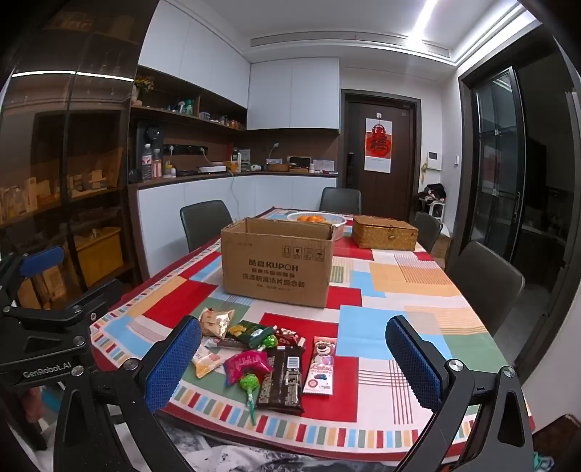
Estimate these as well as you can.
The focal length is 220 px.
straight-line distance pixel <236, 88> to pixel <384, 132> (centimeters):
178.6
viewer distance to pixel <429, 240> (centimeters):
89.3
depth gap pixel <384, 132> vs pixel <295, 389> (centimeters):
205.6
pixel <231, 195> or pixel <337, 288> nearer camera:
pixel <337, 288>
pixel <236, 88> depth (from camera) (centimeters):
181.7
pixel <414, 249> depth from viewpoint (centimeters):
82.6
